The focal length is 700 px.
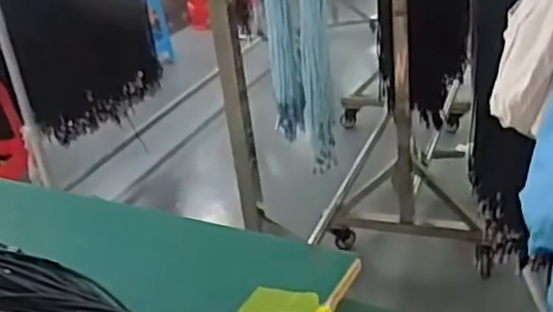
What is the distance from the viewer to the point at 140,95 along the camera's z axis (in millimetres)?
2693

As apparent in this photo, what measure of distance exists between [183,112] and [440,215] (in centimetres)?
120.8

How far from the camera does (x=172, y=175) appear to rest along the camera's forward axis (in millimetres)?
2723

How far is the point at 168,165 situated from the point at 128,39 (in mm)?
504

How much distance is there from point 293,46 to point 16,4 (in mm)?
997

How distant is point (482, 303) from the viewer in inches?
69.41

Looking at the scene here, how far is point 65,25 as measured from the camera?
7.645 feet

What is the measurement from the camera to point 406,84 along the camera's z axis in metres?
1.849

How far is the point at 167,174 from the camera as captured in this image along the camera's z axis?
8.918ft

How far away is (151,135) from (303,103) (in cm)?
113.4

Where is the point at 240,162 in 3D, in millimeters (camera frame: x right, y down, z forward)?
(-74, 12, 1430)

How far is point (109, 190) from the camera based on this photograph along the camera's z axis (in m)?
2.565

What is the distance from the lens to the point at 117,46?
2528 mm

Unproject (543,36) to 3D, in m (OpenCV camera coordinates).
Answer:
(0.407, -0.182, 1.059)

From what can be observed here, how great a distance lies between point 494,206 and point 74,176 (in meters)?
1.529

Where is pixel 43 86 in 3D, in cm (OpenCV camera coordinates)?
(-76.8, -22.9, 231.3)

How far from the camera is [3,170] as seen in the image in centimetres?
249.3
